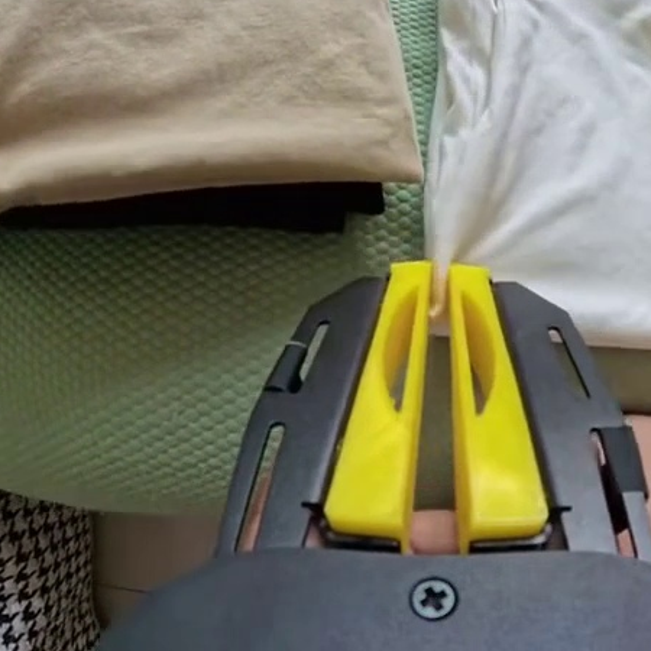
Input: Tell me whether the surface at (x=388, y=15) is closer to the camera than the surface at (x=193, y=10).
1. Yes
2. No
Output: 2
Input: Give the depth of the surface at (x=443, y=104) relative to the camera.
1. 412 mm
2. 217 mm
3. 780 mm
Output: 2
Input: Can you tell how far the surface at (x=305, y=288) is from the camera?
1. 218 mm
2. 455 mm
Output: 1
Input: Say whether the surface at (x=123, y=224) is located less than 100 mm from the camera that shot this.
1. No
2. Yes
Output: 1
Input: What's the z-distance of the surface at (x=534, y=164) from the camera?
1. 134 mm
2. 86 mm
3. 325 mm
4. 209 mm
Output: 4
